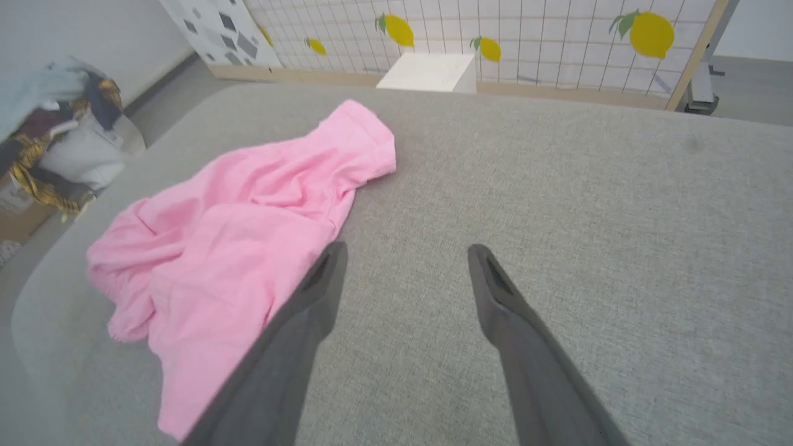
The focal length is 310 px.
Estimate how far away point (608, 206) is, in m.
0.222
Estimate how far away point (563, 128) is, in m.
0.283
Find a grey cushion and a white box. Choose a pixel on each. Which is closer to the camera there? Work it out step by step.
Grey cushion: at (588, 204), depth ≈ 22.7 cm
White box: at (430, 71), depth ≈ 79.2 cm
Comparison: 22.7 < 79.2
Closer to the camera: grey cushion
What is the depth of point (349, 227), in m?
0.266
